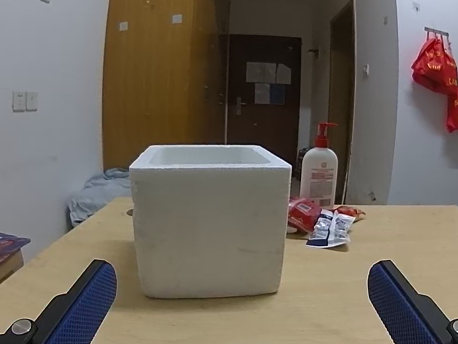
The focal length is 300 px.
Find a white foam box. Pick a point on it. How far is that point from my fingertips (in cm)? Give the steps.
Where the fingertips would meet: at (240, 252), depth ≈ 13.1 cm
White foam box: at (210, 208), depth ≈ 31.6 cm
Forward = object depth - fingertip depth = 31.6 - 13.1 = 18.5 cm
Right of the fingertips ≈ -3.2 cm
Down from the fingertips ≈ 0.1 cm
Distance = √(forward² + right² + down²) = √(18.5² + (-3.2)² + 0.1²) = 18.8 cm
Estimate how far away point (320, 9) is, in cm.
342.7
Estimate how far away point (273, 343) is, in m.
0.267
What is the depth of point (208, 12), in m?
2.227
